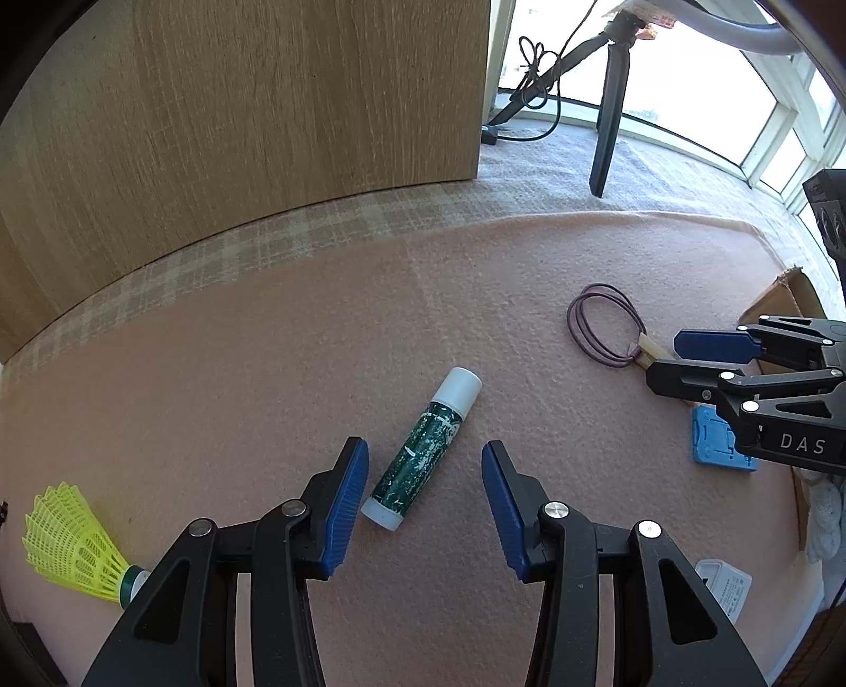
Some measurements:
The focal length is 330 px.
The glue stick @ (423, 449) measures 15 millimeters across.
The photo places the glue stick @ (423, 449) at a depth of 117 millimeters.
